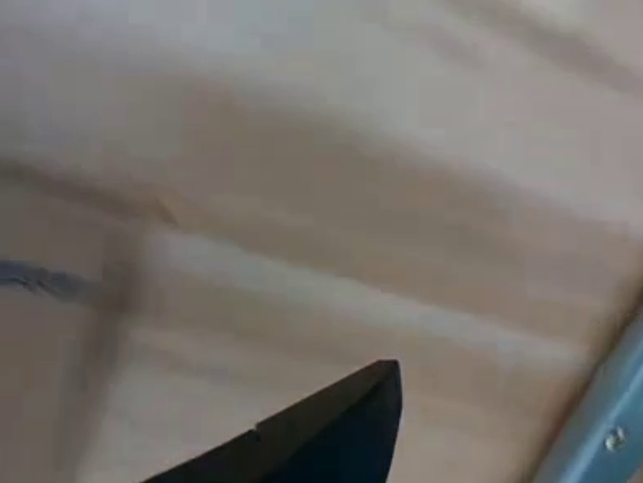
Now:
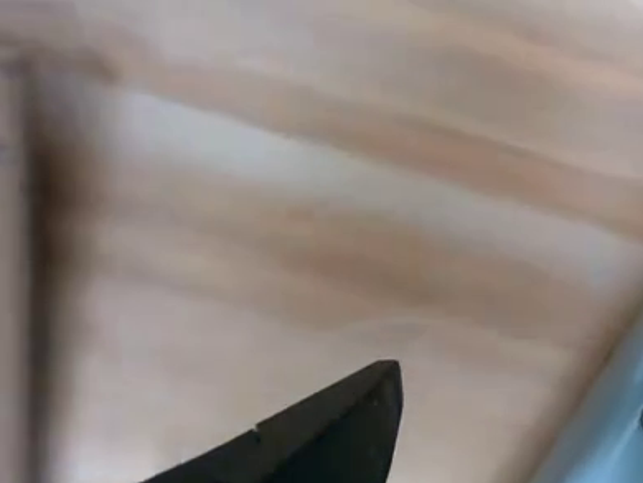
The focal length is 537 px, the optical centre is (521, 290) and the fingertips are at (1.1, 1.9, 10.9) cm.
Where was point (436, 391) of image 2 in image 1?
[434, 448]
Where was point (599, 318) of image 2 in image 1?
[554, 396]
